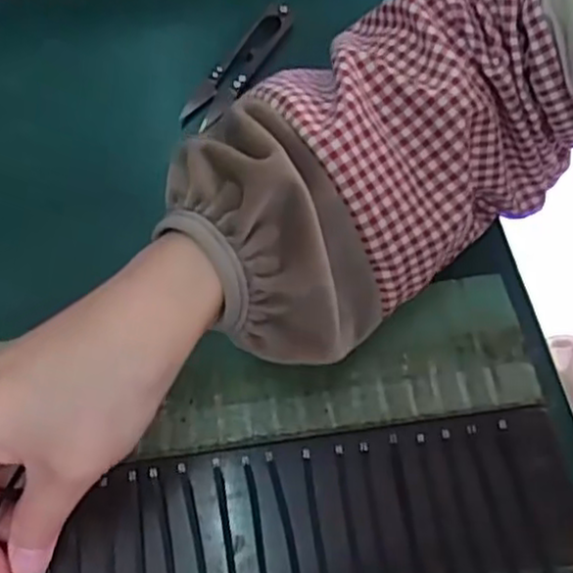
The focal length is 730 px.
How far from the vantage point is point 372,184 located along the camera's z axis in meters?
0.292

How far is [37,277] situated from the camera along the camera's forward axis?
36.1cm

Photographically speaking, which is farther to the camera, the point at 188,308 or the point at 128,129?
the point at 128,129

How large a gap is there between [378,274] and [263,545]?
0.391ft

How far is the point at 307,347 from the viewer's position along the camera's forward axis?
0.286 meters

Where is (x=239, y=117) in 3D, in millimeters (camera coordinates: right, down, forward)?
(-19, -69, 292)

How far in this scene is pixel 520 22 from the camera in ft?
1.046

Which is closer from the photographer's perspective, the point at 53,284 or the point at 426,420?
the point at 426,420

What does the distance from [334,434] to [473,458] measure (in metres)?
0.058

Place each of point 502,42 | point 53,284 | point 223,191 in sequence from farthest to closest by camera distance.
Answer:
point 53,284 → point 502,42 → point 223,191

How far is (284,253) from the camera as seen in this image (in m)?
0.276

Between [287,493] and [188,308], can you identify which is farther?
[287,493]

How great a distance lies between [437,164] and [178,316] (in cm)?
12.9

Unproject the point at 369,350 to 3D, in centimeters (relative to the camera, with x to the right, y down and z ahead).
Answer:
(3.8, 2.9, 33.7)

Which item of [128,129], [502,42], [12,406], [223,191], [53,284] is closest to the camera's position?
[12,406]

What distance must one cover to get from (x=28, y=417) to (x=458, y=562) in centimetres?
17.4

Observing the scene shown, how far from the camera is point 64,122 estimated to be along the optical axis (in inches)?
15.97

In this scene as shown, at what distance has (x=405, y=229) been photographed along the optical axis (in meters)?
0.301

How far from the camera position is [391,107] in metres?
0.311

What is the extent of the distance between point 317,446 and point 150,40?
263 mm

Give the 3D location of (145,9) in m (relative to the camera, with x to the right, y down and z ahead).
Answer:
(-0.089, -0.175, 0.451)

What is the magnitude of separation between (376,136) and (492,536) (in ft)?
0.547

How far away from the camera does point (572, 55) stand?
0.296 meters
